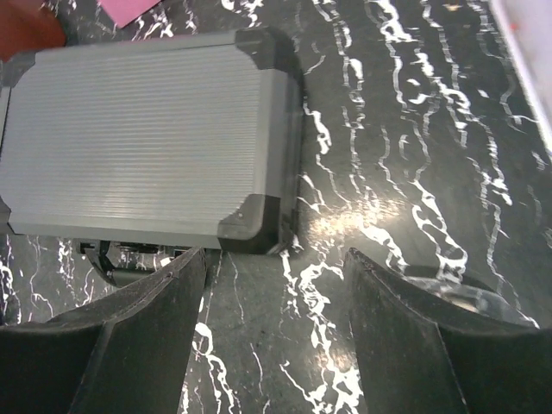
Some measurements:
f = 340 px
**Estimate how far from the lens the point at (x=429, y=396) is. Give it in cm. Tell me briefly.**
The depth of the point at (x=429, y=396) is 6.9 centimetres.

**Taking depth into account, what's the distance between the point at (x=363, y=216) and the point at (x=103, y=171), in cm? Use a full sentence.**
A straight line from the point at (x=363, y=216) to the point at (x=103, y=171) would be 26.6 centimetres long.

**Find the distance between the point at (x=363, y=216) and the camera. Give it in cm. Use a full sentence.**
The point at (x=363, y=216) has a depth from the camera of 35.8 centimetres.

